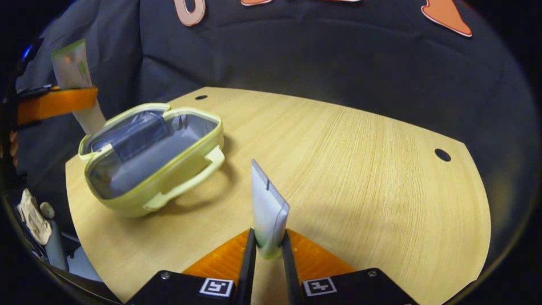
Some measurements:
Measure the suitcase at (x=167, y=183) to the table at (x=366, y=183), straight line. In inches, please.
Roughly 12.5 in.
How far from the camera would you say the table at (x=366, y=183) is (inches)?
Roughly 10.9 in.
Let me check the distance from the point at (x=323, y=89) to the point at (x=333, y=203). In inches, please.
Roughly 16.5 in.
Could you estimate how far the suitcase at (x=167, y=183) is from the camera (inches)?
Roughly 9.1 in.
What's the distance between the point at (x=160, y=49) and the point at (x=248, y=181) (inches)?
Roughly 37.3 in.
